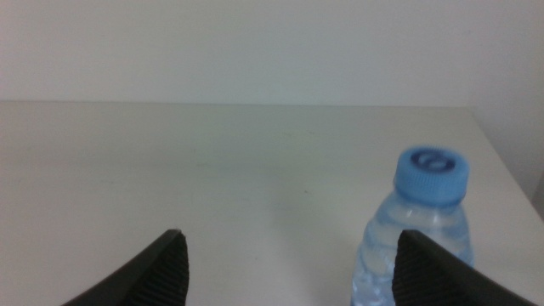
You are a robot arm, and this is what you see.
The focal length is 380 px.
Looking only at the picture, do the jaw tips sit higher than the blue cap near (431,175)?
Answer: No.
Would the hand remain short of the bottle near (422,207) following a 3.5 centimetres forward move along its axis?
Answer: Yes.
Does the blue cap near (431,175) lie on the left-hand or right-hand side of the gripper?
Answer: right
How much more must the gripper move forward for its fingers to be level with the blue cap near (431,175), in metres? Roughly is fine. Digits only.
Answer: 0.05
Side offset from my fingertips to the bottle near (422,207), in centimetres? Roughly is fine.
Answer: 6 to the right
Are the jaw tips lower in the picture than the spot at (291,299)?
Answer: No.
